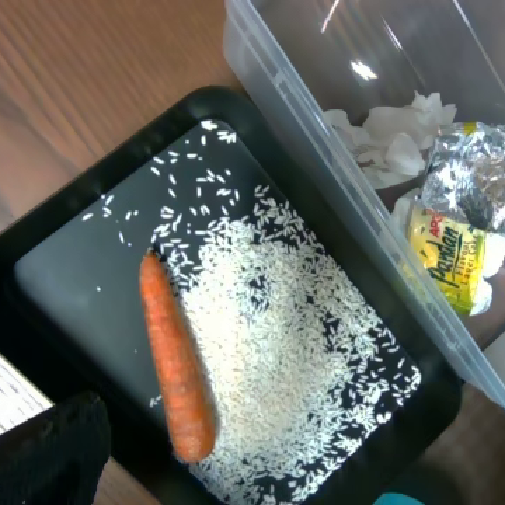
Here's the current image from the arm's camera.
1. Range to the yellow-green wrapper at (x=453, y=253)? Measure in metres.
0.310 m.
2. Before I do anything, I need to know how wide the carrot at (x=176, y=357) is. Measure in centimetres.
2.6 cm.
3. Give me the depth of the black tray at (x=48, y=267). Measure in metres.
0.269 m.
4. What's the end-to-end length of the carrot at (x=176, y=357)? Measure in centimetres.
13.0 cm.
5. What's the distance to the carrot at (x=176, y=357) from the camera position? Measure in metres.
0.272 m.
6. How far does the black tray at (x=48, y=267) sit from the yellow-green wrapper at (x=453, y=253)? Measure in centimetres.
25.6 cm.
